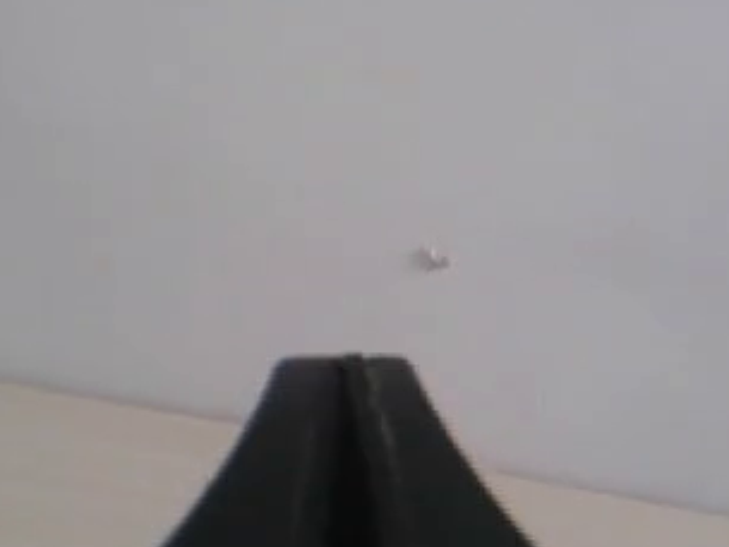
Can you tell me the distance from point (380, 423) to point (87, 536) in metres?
0.504

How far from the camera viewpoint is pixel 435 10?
24.88 inches

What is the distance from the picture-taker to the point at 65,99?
63.3 centimetres

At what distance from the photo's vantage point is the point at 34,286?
676 millimetres

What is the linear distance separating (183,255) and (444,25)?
19.8cm

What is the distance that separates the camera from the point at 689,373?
2.411 ft

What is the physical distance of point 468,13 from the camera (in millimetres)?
634

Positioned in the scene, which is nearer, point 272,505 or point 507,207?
point 272,505

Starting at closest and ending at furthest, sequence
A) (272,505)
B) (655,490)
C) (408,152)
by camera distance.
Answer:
(272,505), (408,152), (655,490)

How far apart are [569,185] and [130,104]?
0.831ft

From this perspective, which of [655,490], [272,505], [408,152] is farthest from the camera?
[655,490]

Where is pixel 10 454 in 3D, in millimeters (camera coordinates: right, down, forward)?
(-184, 93, 628)

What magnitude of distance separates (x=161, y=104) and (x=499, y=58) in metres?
0.189

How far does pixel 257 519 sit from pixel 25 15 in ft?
1.882

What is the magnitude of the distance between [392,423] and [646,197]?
0.611 metres

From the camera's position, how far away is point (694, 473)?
0.761 meters

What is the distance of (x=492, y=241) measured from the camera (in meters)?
0.689

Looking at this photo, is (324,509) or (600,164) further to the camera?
(600,164)

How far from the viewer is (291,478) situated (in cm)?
9.3

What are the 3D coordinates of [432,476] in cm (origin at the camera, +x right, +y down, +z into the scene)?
(0.5, 1.5, 9.3)

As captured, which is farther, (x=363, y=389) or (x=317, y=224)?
(x=317, y=224)

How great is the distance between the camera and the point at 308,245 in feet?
2.229

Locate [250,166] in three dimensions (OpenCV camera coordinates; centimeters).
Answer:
(-6.4, -5.9, 65.7)
